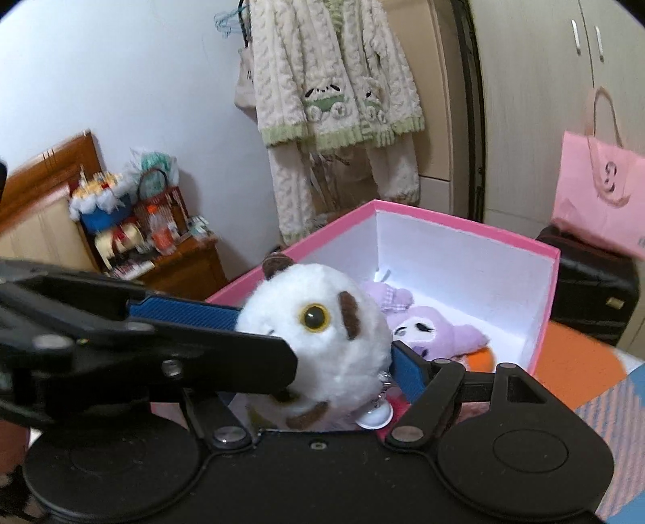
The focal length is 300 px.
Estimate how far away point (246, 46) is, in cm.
102.8
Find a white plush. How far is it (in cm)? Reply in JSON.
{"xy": [339, 370], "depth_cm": 11.4}
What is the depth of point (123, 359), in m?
0.055
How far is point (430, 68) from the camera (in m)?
0.811
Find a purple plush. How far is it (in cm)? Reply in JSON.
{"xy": [424, 330], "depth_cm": 21.3}
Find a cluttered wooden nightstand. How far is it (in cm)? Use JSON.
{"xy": [191, 273], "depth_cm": 100.1}
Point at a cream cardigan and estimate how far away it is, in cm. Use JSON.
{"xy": [334, 82], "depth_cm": 72.3}
